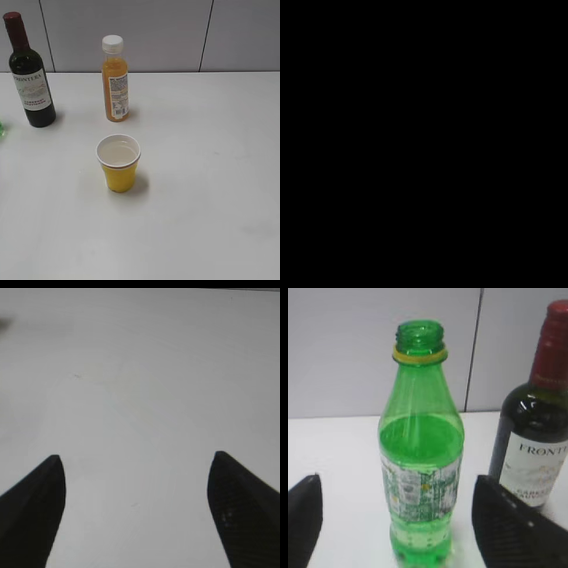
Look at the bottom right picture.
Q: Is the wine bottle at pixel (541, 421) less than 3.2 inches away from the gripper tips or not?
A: No.
